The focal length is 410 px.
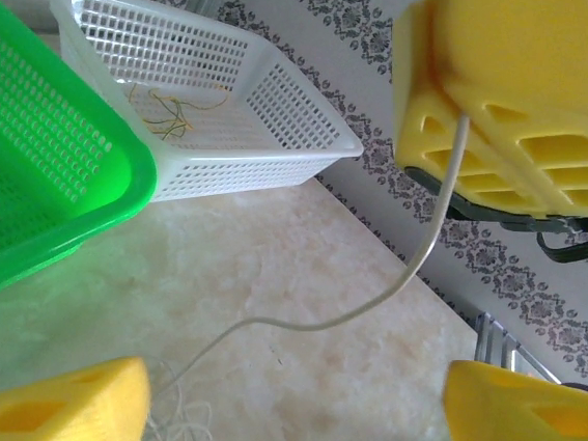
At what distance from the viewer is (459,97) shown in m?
0.064

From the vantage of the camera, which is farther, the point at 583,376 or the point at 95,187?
the point at 583,376

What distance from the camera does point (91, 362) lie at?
0.947 ft

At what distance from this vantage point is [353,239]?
60.7 cm

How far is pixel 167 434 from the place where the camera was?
0.934ft

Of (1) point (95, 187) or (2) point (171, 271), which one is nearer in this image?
(1) point (95, 187)

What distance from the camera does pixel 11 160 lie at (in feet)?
1.155

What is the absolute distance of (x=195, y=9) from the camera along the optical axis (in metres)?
0.726

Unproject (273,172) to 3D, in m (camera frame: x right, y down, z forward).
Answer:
(-0.025, -0.057, 0.492)

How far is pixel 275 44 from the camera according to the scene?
0.708 m

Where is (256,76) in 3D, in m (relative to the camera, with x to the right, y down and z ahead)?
(-0.059, -0.229, 0.653)

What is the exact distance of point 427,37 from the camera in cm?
6.5

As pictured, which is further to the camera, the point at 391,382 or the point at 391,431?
the point at 391,382

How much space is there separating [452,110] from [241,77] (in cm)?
63.1

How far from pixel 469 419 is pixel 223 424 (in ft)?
0.897

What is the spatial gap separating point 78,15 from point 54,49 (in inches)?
3.71

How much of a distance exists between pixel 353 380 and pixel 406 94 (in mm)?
394
